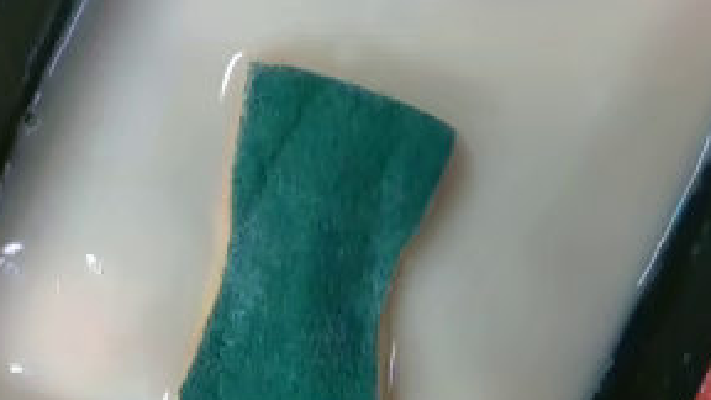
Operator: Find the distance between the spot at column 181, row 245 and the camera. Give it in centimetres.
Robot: 21.4 cm
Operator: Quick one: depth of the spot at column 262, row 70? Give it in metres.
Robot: 0.213 m
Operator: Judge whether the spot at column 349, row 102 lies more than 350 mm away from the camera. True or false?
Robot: false
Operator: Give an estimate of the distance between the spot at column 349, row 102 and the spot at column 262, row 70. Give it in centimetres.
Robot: 2.3 cm
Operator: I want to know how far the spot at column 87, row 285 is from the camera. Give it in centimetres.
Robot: 21.2 cm
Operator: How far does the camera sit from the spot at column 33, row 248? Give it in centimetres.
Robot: 21.0 cm
